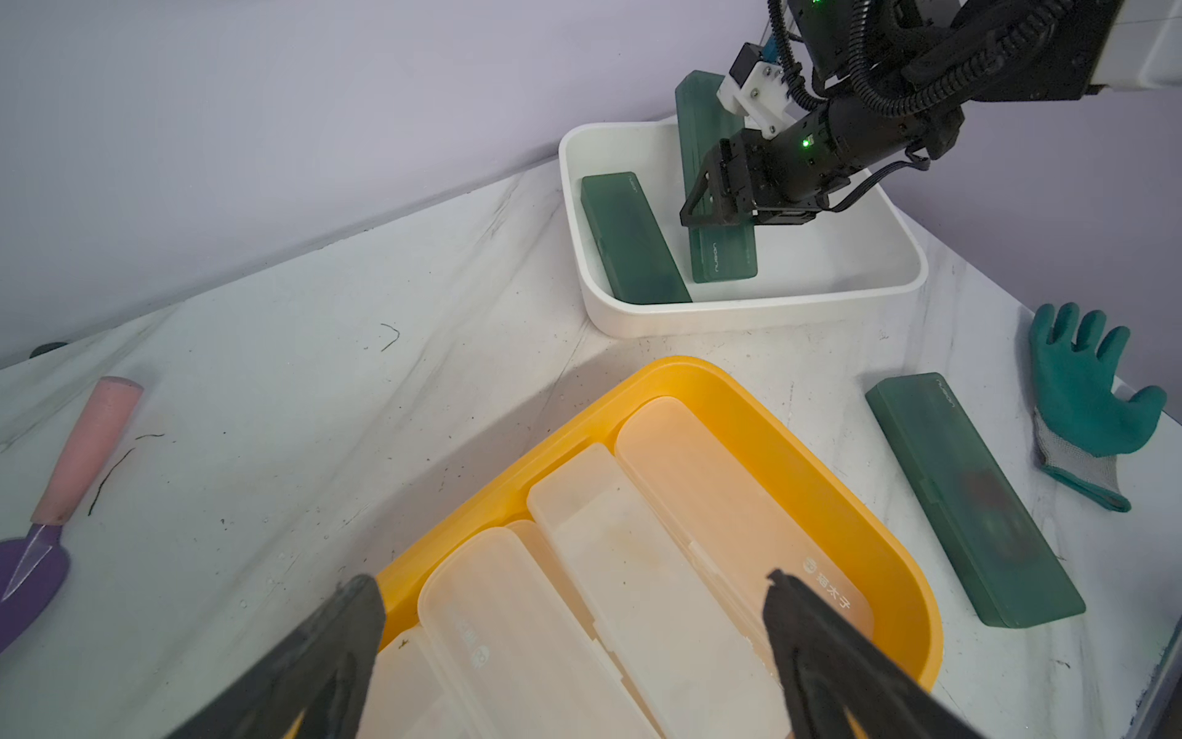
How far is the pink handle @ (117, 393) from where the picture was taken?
Its depth is about 31.7 cm.

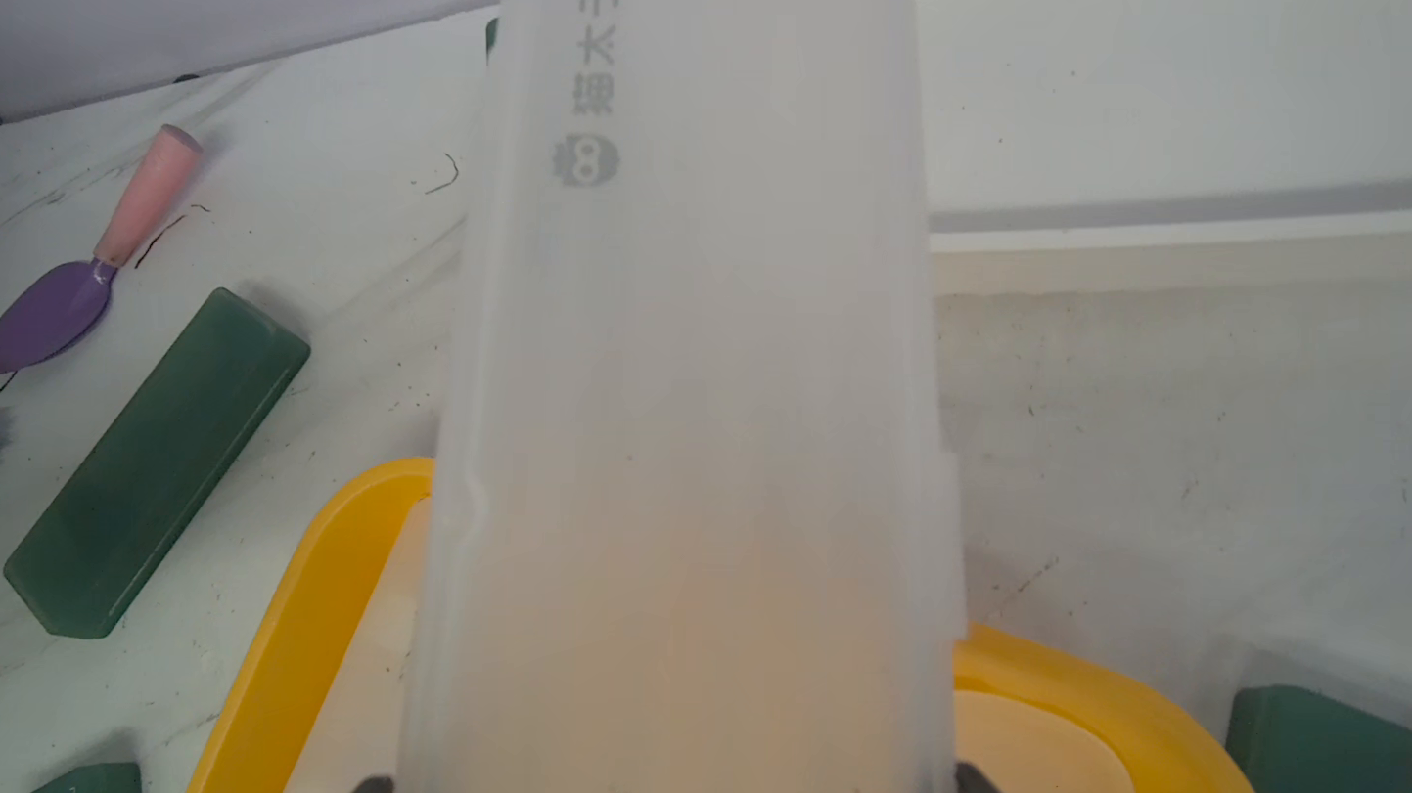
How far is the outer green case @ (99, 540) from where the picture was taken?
Its depth is about 36.9 cm.

